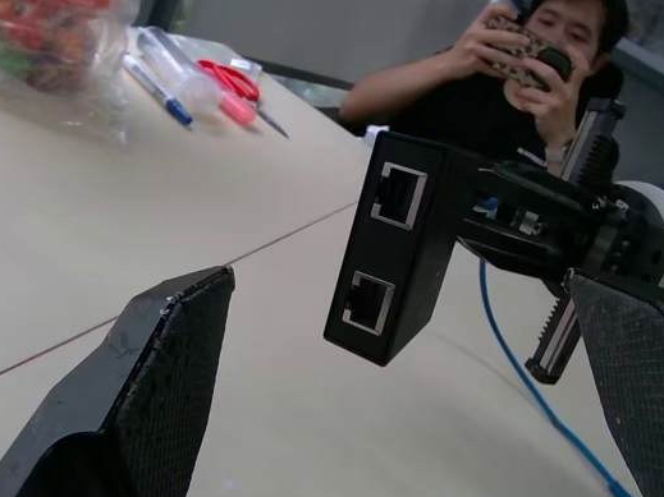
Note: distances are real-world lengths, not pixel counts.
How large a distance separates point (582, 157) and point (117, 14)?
35.6 cm

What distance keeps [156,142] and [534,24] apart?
0.854 m

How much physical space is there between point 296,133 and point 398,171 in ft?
1.841

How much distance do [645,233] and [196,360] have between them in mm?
154

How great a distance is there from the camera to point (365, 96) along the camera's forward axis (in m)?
0.930

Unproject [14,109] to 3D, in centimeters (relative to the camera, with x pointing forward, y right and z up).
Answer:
(36.0, -22.4, 9.9)

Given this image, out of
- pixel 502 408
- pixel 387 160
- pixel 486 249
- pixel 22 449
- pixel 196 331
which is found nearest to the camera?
pixel 22 449

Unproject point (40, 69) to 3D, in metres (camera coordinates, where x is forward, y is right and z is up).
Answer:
(0.372, -0.213, 0.132)

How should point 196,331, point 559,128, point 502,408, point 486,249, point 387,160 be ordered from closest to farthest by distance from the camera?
point 196,331 → point 387,160 → point 486,249 → point 502,408 → point 559,128

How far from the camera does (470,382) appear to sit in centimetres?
36.5

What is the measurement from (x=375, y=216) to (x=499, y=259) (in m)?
0.066

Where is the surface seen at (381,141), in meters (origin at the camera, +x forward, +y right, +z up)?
(0.117, 0.012, 0.025)

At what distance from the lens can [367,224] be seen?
12.1 cm

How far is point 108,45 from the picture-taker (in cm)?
39.5

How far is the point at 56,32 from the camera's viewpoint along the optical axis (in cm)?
36.1

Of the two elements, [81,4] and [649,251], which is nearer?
[649,251]

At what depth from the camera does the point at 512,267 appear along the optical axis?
0.558 ft

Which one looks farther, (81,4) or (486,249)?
(81,4)

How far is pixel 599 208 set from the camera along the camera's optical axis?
0.550 ft

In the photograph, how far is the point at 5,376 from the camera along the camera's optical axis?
0.209 metres

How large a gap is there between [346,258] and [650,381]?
70 millimetres

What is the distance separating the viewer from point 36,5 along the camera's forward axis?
1.127 feet

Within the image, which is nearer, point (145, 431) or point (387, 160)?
point (145, 431)
